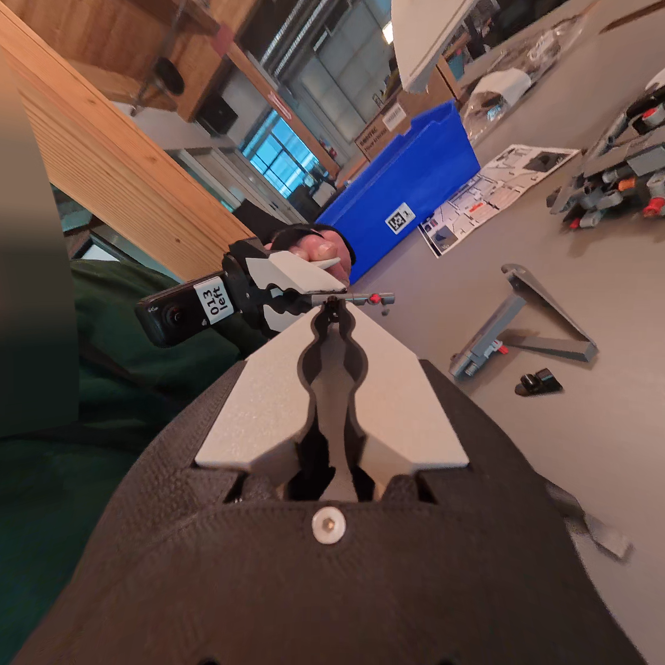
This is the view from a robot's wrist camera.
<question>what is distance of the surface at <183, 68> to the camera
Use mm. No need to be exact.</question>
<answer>about 4064 millimetres</answer>
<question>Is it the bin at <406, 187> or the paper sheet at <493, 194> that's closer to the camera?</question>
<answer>the paper sheet</answer>
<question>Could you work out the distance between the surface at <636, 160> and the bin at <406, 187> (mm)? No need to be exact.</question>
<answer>about 288 millimetres</answer>
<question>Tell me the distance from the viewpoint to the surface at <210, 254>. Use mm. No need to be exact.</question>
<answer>about 701 millimetres</answer>
